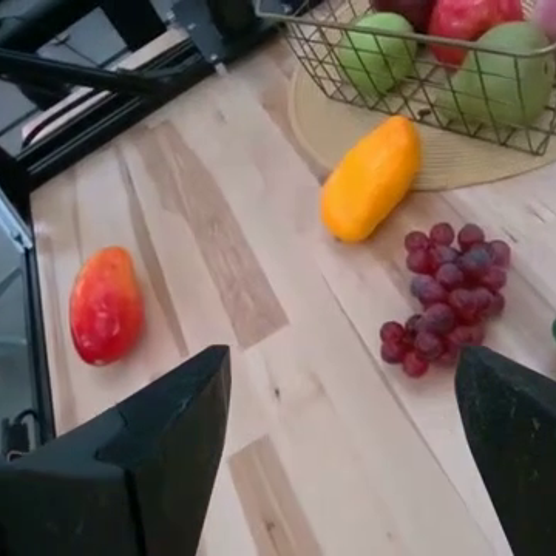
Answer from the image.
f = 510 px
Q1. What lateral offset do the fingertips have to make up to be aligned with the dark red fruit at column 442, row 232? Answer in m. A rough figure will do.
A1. Right: 0.09 metres.

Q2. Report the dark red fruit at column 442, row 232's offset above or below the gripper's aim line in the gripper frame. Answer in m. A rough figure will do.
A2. Down: 0.04 metres.

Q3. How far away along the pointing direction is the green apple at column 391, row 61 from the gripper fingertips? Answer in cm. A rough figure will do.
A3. 43 centimetres.

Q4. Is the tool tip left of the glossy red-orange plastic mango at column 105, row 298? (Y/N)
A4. N.

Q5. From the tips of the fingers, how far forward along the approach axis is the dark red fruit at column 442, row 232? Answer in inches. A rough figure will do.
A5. 10 inches.

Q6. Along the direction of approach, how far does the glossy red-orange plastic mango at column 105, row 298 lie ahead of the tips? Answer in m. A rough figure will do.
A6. 0.32 metres.

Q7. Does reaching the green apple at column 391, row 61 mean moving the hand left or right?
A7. Right.

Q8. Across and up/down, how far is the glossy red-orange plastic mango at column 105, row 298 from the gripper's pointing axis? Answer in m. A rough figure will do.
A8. Left: 0.18 metres / down: 0.11 metres.

